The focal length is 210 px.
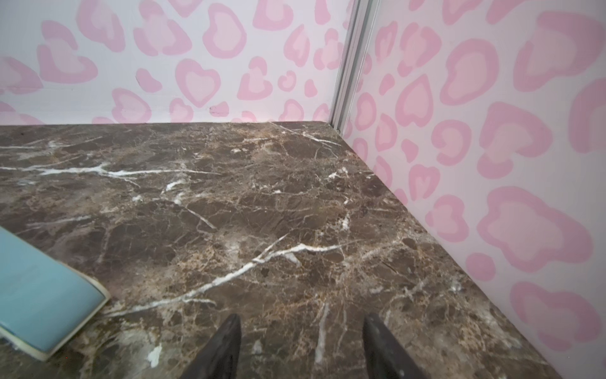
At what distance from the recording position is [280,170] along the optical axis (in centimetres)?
31.7

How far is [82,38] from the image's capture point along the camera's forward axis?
304 millimetres

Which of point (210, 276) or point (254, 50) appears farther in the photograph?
point (254, 50)

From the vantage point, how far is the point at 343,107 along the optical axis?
481 millimetres

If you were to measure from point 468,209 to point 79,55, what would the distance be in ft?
1.931

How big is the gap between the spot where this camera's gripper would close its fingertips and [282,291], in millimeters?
99

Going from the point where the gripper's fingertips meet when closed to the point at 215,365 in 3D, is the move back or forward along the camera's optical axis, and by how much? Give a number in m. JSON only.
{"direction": "back", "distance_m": 0.030}

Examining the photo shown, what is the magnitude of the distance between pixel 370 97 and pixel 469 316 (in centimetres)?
36.6

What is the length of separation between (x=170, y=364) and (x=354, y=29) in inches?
20.00

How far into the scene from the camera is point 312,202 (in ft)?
0.903

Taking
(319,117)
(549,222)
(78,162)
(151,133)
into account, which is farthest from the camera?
(319,117)

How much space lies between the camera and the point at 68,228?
0.651 feet

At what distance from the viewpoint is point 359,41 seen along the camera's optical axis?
16.17 inches

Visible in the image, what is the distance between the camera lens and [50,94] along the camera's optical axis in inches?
12.78

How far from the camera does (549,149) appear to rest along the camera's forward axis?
8.25 inches

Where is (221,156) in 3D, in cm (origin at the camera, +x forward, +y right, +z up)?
(32.1, -12.1, 4.7)

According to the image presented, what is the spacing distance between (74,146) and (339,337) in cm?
39.7

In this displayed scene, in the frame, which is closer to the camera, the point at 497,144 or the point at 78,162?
the point at 497,144

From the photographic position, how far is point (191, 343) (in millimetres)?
150

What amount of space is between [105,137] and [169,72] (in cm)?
14.0

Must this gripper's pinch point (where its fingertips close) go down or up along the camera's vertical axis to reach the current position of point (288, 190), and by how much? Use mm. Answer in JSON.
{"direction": "up", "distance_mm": 50}

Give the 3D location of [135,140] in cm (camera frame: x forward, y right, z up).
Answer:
(32.0, -24.9, 7.0)

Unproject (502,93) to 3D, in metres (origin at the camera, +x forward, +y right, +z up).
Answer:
(0.237, 0.226, 0.101)

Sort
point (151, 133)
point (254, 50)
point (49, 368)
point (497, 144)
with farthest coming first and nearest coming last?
point (254, 50) → point (151, 133) → point (497, 144) → point (49, 368)

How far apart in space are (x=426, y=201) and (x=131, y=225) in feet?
1.275

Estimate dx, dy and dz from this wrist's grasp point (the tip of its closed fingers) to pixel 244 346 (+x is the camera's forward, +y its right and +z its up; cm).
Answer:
(5.9, -4.0, -5.5)
